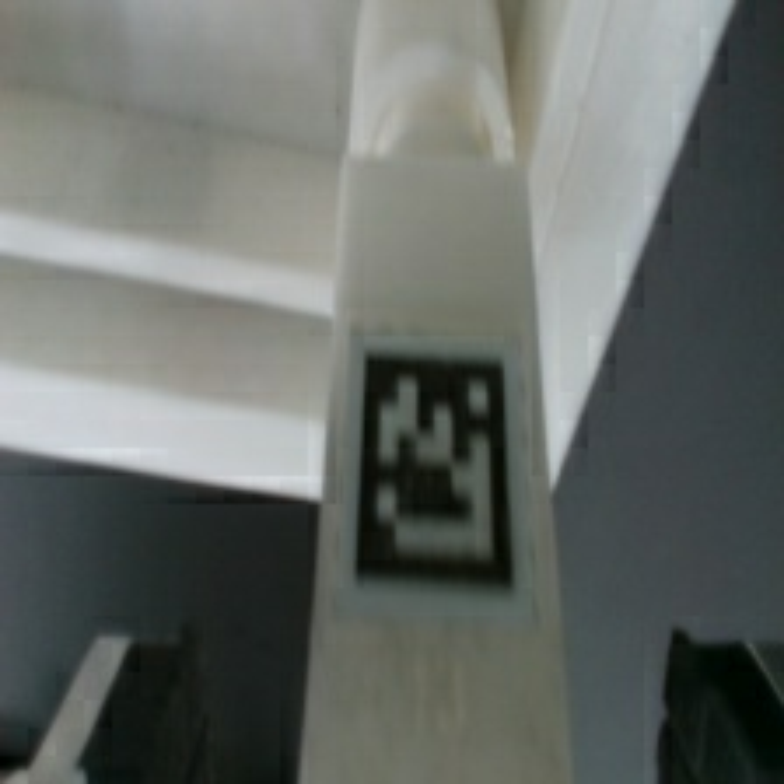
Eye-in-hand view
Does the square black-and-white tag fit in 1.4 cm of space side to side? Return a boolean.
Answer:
false
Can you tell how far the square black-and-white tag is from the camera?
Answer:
approx. 7.7 cm
